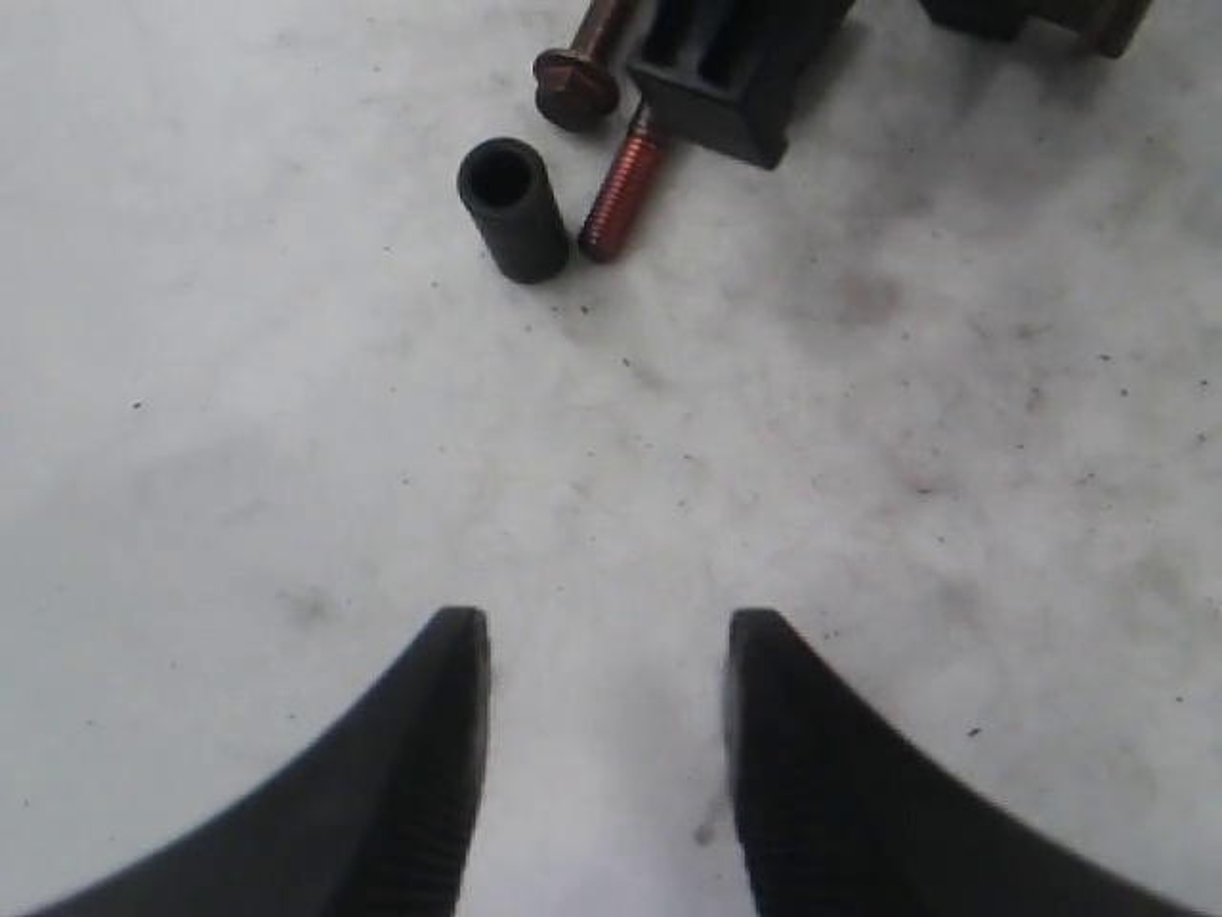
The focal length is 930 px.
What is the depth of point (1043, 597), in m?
0.185
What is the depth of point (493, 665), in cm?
19.6
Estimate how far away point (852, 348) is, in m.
0.200
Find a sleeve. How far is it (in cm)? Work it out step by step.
Location: (512, 209)
Edges: (475, 224), (555, 197)
Span in pixels = √((555 - 475)² + (224 - 197)²) = 84 px
True span ≈ 1.7 cm
Distance = focal length · true span / span in pixels = 930 · 1.7 / 84 = 18.8 cm
